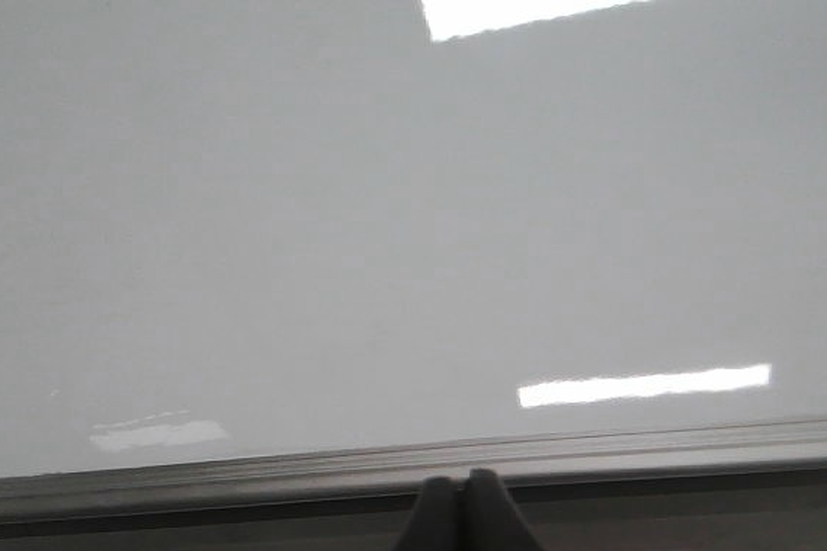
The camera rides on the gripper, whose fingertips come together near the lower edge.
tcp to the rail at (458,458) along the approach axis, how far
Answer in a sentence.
Looking down the gripper's axis, the fingertips are behind the rail at (458,458) by 17.5 centimetres.
